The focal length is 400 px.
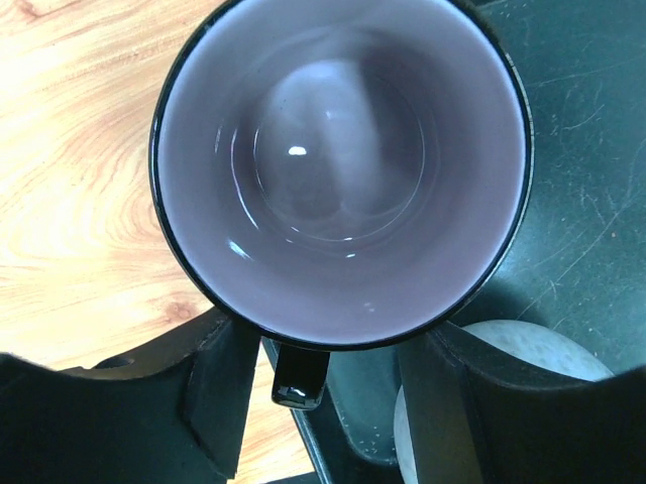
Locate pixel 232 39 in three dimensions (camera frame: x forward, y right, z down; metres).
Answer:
(0.093, -0.023, -0.049)

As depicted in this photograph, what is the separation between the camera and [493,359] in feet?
0.266

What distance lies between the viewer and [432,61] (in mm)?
110

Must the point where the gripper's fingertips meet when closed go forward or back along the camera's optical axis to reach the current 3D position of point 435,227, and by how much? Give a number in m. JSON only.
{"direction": "back", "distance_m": 0.019}

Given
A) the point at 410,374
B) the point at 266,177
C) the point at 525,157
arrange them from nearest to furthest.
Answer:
the point at 525,157
the point at 410,374
the point at 266,177

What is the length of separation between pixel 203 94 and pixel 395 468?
0.215 m

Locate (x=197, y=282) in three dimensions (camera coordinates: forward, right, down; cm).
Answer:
(9.9, -3.3, 0.9)

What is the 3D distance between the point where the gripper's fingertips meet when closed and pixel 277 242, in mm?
28

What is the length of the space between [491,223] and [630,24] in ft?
0.420

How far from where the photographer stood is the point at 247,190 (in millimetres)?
157

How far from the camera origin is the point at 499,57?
0.087 meters

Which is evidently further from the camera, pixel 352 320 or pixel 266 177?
pixel 266 177

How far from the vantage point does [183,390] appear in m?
0.072

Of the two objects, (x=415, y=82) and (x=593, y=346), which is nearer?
(x=415, y=82)

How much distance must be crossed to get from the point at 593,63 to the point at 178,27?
171 mm

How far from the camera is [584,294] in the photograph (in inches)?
7.52

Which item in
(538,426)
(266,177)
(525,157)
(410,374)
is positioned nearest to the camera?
(538,426)

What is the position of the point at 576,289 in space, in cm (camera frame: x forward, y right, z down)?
(19.0, 12.1, 2.2)

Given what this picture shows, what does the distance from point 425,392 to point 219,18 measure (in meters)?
0.100

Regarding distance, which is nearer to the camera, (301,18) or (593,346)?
(301,18)

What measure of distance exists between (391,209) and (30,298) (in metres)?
0.181

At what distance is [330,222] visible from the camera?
0.565 ft

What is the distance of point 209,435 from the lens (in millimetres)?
88

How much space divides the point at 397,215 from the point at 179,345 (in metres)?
0.111

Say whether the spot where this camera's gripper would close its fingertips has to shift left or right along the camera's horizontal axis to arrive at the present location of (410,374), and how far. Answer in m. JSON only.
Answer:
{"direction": "right", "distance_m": 0.025}

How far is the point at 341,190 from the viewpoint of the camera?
0.556 ft

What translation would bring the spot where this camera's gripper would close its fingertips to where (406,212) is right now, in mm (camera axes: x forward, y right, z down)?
(19, 34, -33)
